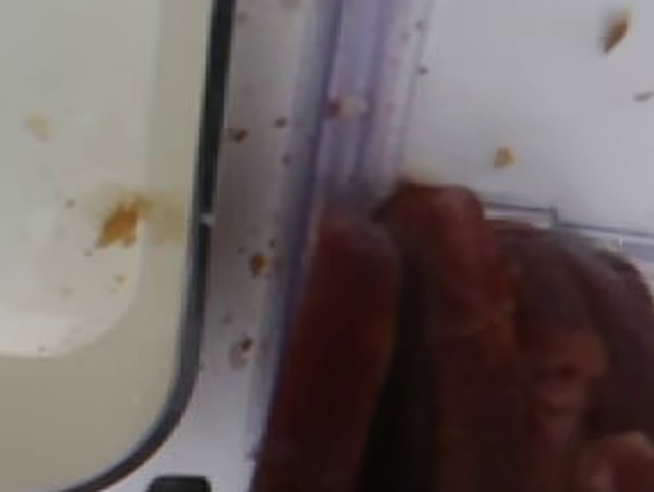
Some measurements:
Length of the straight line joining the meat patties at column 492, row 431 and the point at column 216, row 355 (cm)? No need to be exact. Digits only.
7
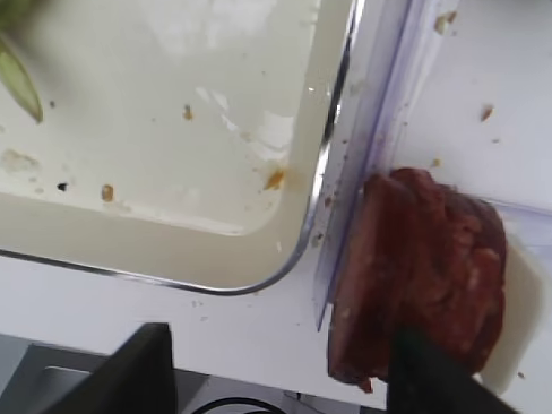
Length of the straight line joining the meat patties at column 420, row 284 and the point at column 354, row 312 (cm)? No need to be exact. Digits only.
2
